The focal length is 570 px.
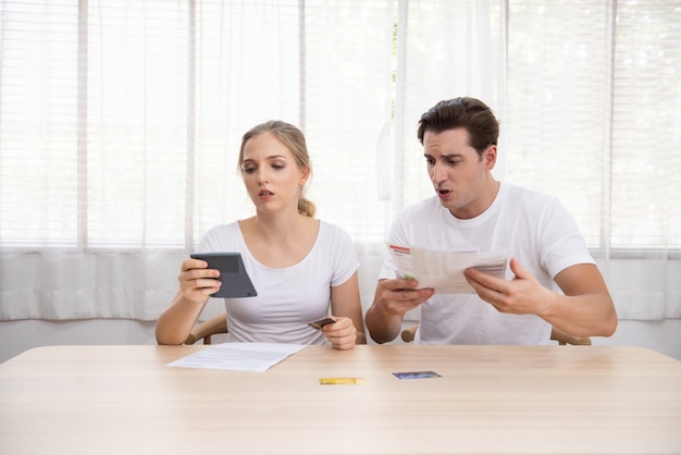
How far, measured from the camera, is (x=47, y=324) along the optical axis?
119 inches

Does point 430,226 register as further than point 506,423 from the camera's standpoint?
Yes

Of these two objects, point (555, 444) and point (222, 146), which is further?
point (222, 146)

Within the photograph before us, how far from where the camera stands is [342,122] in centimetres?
302

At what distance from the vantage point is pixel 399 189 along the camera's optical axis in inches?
119

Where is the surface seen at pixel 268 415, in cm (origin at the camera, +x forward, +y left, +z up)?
(106, 14, -35)

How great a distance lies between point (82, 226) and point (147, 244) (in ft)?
1.18

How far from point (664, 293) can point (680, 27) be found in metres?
1.43

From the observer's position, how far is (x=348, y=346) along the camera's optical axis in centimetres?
163

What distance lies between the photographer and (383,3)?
3.01 metres

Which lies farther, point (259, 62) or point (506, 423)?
point (259, 62)

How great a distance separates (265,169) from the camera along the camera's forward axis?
2.02 meters

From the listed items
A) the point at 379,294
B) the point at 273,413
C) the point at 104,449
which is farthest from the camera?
the point at 379,294

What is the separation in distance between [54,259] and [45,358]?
1643 mm

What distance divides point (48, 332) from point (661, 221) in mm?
3364

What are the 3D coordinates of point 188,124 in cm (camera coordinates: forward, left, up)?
(300, 81, 55)

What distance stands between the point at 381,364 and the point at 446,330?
24.5 inches

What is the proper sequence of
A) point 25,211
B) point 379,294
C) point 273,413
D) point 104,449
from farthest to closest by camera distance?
point 25,211, point 379,294, point 273,413, point 104,449

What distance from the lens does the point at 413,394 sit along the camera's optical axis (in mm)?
1198

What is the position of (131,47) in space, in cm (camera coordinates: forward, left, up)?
(298, 110, 95)

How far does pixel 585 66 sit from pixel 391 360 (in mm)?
2304

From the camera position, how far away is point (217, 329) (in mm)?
2205

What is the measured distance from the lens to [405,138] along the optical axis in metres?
3.02
